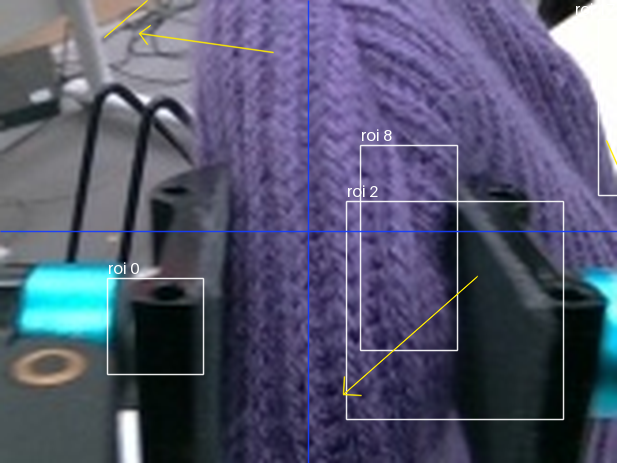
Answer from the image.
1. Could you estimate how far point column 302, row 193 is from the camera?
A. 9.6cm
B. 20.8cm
A.
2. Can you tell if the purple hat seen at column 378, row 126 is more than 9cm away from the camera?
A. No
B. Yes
B.
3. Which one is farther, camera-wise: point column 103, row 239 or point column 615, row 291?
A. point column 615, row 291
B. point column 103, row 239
B.
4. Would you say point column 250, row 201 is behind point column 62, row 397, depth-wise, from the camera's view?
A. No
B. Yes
B.
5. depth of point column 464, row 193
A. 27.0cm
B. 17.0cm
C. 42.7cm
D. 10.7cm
D.
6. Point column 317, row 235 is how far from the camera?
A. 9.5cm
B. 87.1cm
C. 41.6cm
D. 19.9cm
A.
